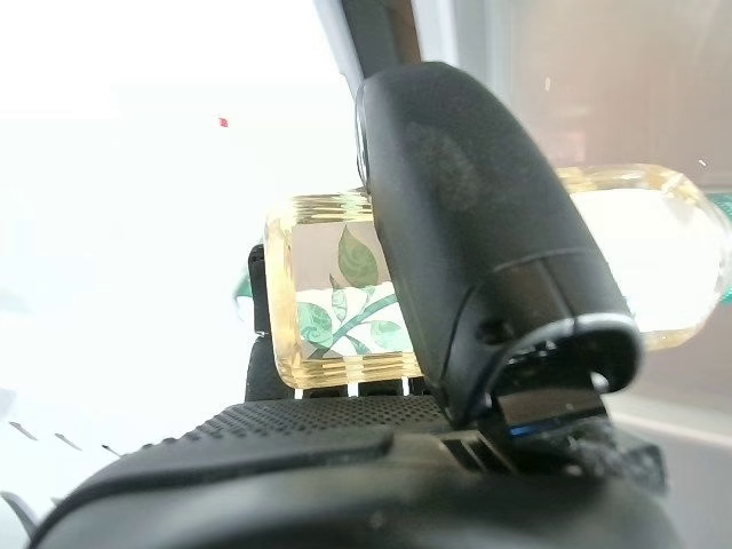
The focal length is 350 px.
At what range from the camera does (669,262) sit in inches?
3.79

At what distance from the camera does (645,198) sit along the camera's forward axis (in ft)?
0.314

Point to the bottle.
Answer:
[332, 299]
